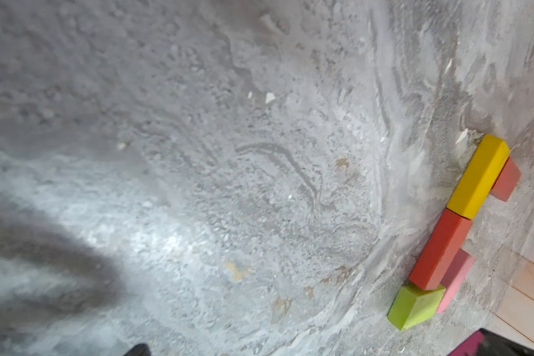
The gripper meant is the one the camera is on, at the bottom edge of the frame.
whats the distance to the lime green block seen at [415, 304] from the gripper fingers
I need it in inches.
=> ~7.0 inches.
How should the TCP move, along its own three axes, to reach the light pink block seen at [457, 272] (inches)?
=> Right by 4.9 inches, down by 4.6 inches and forward by 6.1 inches.
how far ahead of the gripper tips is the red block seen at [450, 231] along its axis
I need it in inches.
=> ~5.3 inches.
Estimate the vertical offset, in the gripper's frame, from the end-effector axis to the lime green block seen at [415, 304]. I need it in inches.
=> Down by 4.3 inches.
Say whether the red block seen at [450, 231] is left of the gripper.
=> No.
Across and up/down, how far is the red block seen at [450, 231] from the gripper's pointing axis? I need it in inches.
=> Right by 4.0 inches and down by 2.4 inches.
